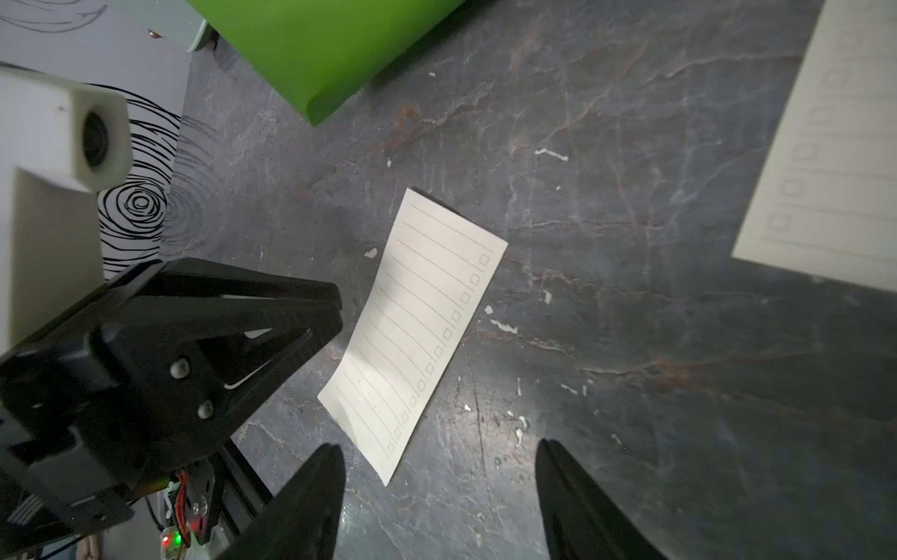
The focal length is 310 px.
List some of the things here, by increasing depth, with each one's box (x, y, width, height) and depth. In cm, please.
1. green paper: [189, 0, 274, 126], 15.4 cm
2. white checklist paper: [318, 189, 189, 296], 16.8 cm

